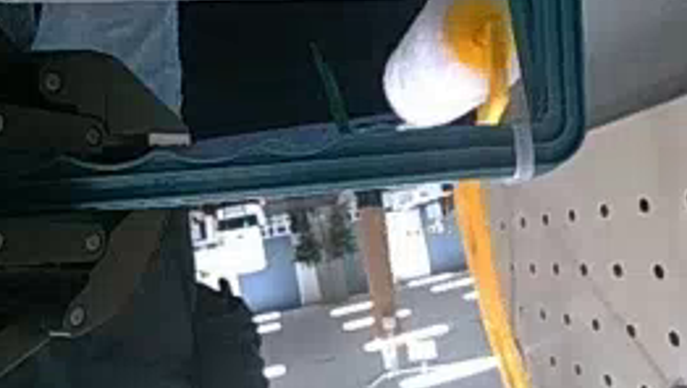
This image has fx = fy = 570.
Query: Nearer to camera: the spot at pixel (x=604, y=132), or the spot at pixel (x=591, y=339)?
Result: the spot at pixel (x=604, y=132)
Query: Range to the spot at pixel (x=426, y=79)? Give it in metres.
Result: 0.209m
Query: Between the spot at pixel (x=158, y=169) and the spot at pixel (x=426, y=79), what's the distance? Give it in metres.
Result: 0.114m
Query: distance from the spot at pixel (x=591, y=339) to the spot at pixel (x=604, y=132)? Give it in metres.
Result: 0.114m
